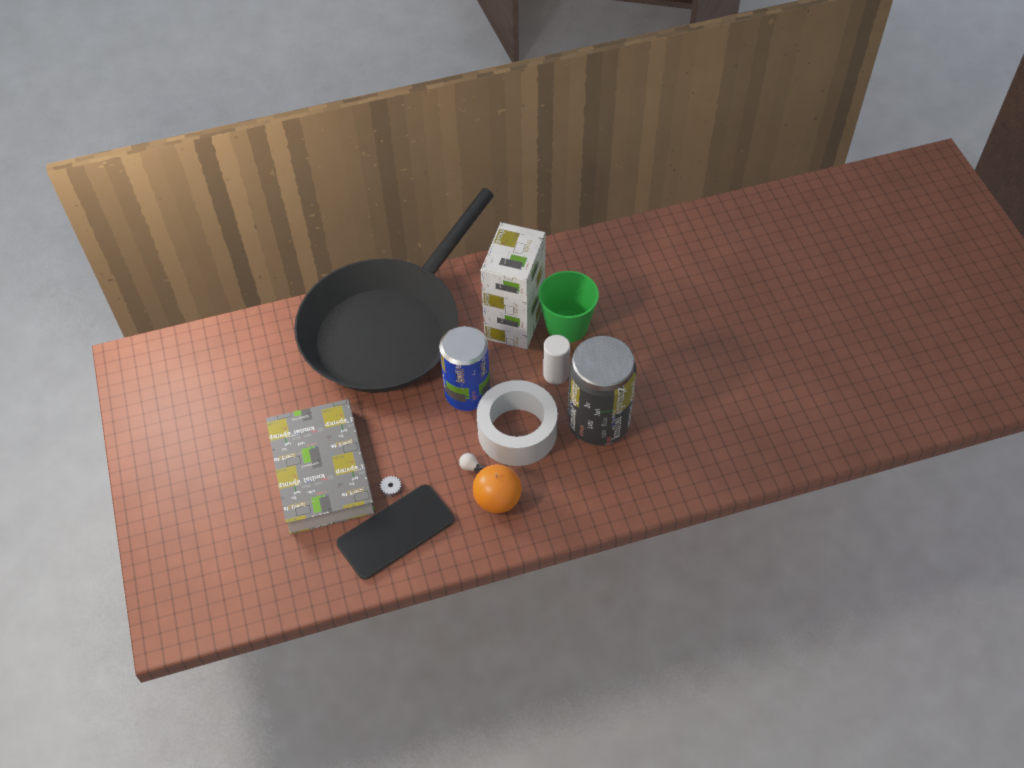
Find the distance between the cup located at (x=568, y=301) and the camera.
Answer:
approx. 6.0 feet
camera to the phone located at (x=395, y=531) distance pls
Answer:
approx. 5.3 feet
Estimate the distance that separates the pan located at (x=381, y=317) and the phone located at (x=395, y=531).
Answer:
approx. 1.2 feet
